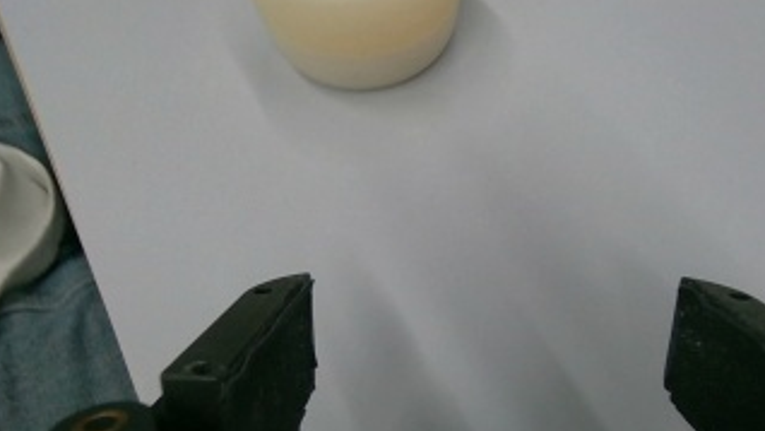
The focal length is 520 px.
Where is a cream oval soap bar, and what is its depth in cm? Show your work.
Position in the image: (359, 30)
Edge pixels: (273, 33), (451, 33)
Size in the image = 451 - 273 = 178 px
Actual size ≈ 5.4 cm
Distance = focal length * actual size / size in the image = 520 * 5.4 / 178 = 15.8 cm
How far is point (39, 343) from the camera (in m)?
0.231
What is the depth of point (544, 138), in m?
0.159
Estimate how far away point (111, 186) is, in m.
0.159
